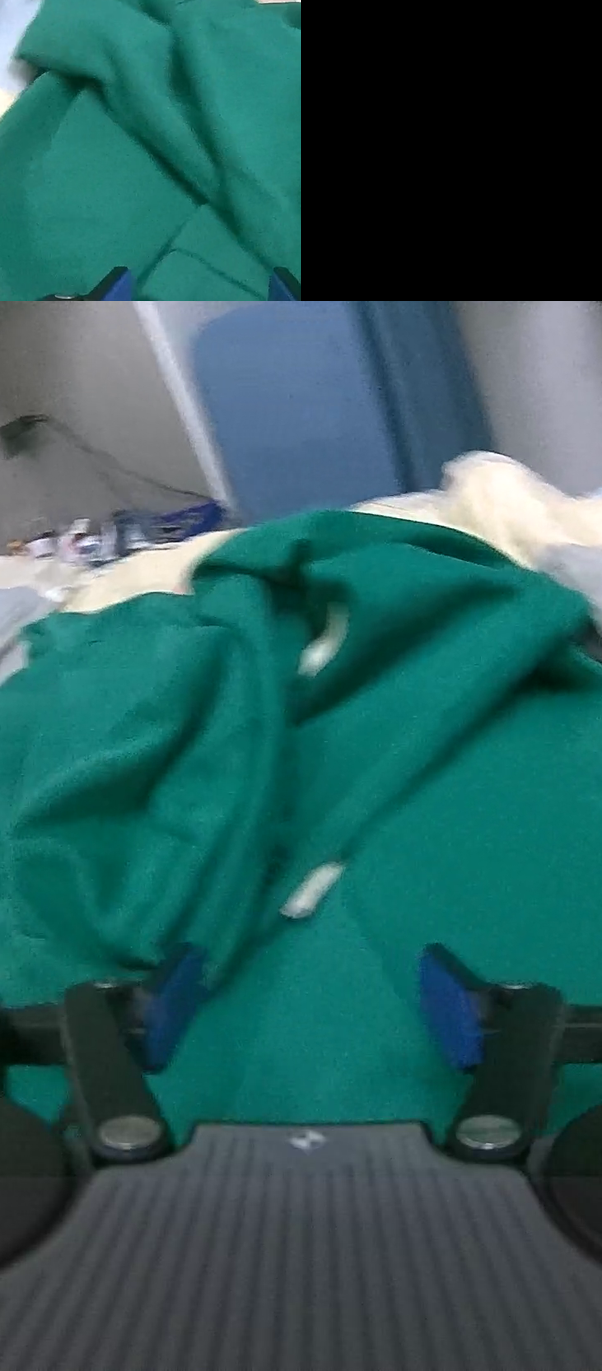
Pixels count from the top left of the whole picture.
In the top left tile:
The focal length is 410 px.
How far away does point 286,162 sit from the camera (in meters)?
0.26

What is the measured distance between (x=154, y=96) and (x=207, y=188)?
0.231ft

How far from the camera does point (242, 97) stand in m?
0.29

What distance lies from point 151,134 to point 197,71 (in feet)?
0.20

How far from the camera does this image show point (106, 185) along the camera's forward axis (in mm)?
250

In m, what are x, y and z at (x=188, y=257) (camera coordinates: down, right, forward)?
(0.056, 0.020, 0.215)

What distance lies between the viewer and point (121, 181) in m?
0.26

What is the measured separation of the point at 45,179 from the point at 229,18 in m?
0.21

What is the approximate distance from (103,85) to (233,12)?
14.9cm

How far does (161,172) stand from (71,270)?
0.305ft

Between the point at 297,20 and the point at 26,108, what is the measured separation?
26.3 centimetres

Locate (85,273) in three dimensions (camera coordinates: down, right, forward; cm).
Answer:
(6.3, -3.5, 20.8)

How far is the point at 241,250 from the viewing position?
0.739 feet

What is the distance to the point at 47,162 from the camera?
0.25 m

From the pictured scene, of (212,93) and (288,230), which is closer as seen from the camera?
(288,230)

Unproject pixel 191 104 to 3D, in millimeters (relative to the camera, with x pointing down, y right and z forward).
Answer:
(-32, 28, 290)

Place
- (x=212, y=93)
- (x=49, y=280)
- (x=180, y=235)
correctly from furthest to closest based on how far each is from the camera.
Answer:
(x=212, y=93)
(x=180, y=235)
(x=49, y=280)

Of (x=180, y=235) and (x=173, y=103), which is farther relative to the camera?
(x=173, y=103)

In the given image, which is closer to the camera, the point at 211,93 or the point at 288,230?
the point at 288,230

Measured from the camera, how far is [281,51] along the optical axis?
32.2cm

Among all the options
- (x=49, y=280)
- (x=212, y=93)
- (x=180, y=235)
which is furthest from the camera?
(x=212, y=93)

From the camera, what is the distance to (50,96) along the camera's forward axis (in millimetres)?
281

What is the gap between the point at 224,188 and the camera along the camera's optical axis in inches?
9.93
